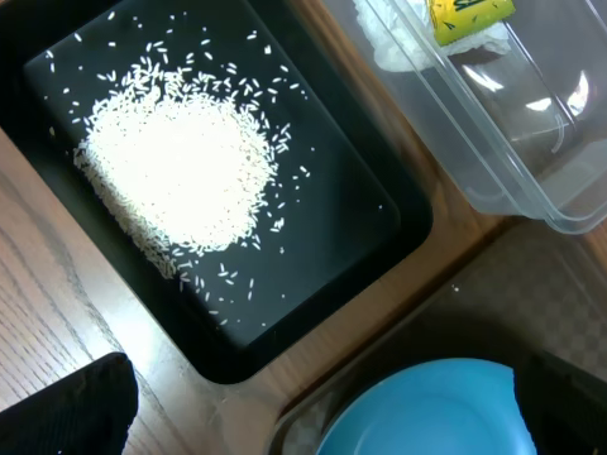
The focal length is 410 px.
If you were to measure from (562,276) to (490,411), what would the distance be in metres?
0.123

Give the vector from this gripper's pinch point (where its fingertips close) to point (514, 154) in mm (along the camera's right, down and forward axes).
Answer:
(110, -73, 121)

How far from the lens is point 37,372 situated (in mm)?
289

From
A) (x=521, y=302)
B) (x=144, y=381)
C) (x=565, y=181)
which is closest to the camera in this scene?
(x=565, y=181)

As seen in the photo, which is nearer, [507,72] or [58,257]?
[58,257]

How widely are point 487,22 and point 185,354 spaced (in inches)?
11.86

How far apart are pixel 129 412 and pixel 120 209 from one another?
22.2 centimetres

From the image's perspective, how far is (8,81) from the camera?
283mm

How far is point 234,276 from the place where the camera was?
11.71 inches

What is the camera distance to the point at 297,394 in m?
0.305

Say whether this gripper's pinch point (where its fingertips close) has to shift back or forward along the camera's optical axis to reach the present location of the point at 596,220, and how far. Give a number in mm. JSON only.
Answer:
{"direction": "forward", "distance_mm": 126}

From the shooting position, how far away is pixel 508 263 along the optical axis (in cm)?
31.7

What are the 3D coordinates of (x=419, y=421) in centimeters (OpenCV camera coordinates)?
(8.8, 14.8, 30.6)

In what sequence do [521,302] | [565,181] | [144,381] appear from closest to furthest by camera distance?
[565,181] → [144,381] → [521,302]

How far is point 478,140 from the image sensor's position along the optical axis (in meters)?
0.234

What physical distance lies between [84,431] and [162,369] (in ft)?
0.766

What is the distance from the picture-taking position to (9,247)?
0.943ft

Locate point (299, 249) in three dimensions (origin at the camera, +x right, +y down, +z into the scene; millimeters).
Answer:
(-3, 16, 302)

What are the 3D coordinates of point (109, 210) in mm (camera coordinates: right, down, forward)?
(-134, -12, 291)

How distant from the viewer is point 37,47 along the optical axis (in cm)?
28.6

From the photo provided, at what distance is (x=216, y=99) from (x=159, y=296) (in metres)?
0.145

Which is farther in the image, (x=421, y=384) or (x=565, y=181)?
(x=421, y=384)

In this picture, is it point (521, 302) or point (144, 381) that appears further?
point (521, 302)

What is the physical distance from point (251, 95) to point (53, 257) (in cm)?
17.8

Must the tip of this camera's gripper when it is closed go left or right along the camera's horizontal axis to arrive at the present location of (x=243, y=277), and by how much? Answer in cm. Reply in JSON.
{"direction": "left", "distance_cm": 4.7}

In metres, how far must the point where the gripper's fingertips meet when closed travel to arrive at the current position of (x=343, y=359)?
0.224

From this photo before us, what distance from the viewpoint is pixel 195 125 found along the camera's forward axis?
11.64 inches
